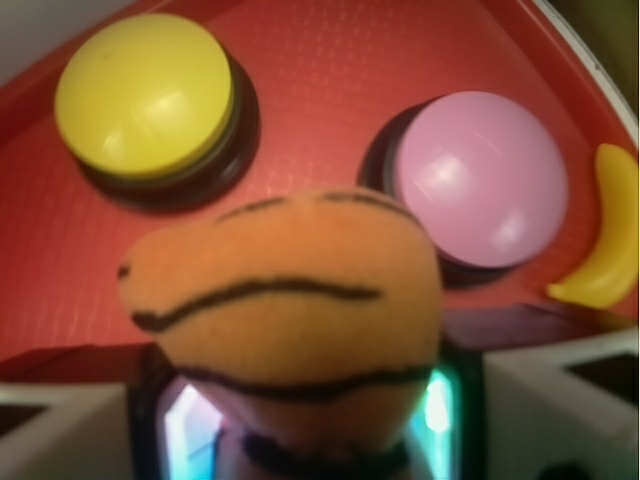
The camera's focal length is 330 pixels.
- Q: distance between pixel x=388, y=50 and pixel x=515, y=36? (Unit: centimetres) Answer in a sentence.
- It comes to 7.7 centimetres.
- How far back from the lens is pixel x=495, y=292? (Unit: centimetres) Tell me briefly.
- 15.4 centimetres.
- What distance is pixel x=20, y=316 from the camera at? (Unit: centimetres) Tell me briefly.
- About 14.3 centimetres from the camera.
